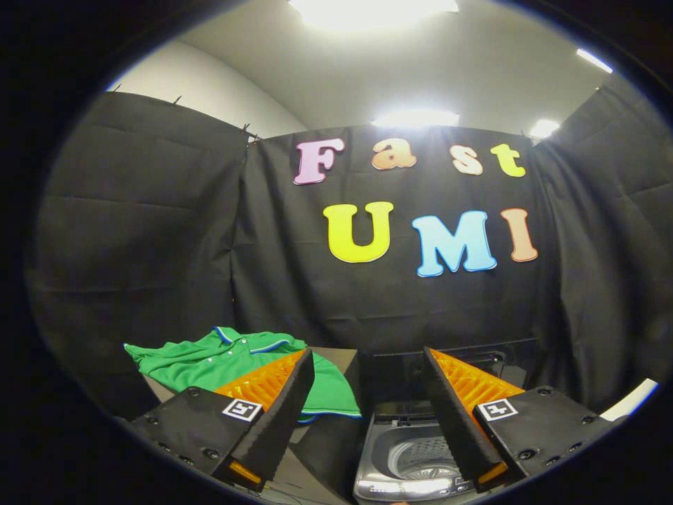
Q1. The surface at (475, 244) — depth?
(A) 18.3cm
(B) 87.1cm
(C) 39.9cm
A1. (B)

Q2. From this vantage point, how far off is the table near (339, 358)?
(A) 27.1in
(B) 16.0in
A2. (B)

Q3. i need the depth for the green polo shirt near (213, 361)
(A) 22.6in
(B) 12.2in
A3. (B)

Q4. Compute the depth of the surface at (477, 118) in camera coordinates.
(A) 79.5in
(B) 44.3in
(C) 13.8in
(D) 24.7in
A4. (A)

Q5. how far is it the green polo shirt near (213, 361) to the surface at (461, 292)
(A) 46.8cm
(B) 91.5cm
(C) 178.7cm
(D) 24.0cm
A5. (B)

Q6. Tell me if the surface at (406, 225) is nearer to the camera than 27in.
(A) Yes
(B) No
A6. (B)

